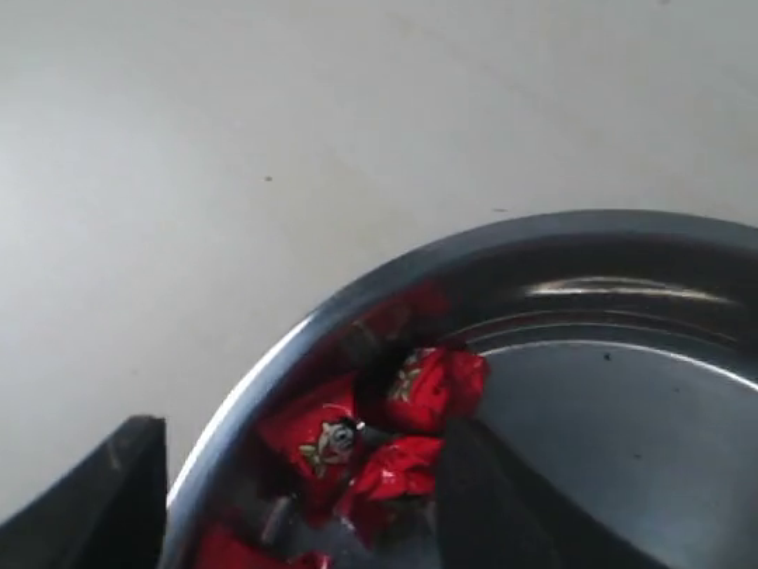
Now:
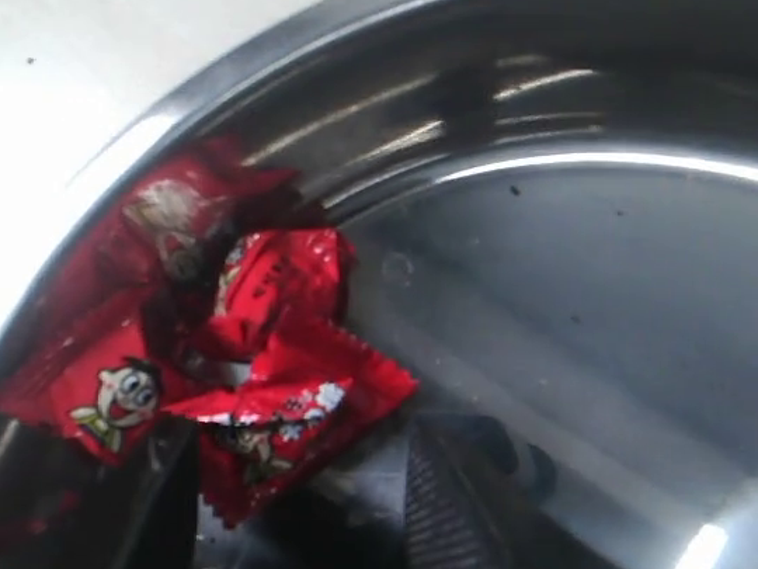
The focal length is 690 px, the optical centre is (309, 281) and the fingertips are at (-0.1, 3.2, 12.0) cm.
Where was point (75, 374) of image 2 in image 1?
[307, 421]
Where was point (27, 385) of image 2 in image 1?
[278, 422]
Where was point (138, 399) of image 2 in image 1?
[342, 446]
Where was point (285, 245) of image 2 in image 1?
[450, 361]
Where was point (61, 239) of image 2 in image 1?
[318, 336]
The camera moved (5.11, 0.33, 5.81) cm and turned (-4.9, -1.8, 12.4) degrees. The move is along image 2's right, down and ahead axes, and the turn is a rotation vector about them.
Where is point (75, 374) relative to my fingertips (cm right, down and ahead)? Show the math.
Same point in image 1: (307, 421)
Lens distortion: small
Without the rotation = (307, 421) rotated by (4.9, 1.8, -12.4) degrees = (352, 356)
Disparity in x = 352 − 75 = 277 px
Pixels from centre = 352 − 309 = 43 px
Depth = (focal length × move right − pixels from centre × move ahead) ÷ disparity = (690 × 5.11 − 43 × 5.81) ÷ 277 = (3525.9 − 249.83) ÷ 277 = 3276.07 ÷ 277 = 11.8 cm
Right of the camera = (x − centre x) × depth ÷ focal length = (75 − 309) × 11.8 ÷ 690 = -4.0 cm
Down from the camera = (y − centre y) × depth ÷ focal length = (374 − 281) × 11.8 ÷ 690 = 1.6 cm
From the fingertips = (right, down, depth) − fingertips = (-4.0, 1.6, 11.8) − (-0.1, 3.2, 12.0) = (-3.9, -1.6, -0.2) cm
Between the fingers? maybe
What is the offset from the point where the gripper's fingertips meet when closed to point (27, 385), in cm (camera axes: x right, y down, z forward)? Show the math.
Same point in image 1: (278, 422)
Lens distortion: small
Without the rotation = (278, 422) rotated by (4.9, 1.8, -12.4) degrees = (324, 363)
Disparity in x = 324 − 27 = 297 px
Pixels from centre = 324 − 309 = 15 px
Depth = (focal length × move right − pixels from centre × move ahead) ÷ disparity = (690 × 5.11 − 15 × 5.81) ÷ 297 = (3525.9 − 87.15) ÷ 297 = 3438.75 ÷ 297 = 11.6 cm
Right of the camera = (x − centre x) × depth ÷ focal length = (27 − 309) × 11.6 ÷ 690 = -4.7 cm
Down from the camera = (y − centre y) × depth ÷ focal length = (385 − 281) × 11.6 ÷ 690 = 1.7 cm
From the fingertips = (right, down, depth) − fingertips = (-4.7, 1.7, 11.6) − (-0.1, 3.2, 12.0) = (-4.6, -1.5, -0.4) cm
Between the fingers? maybe
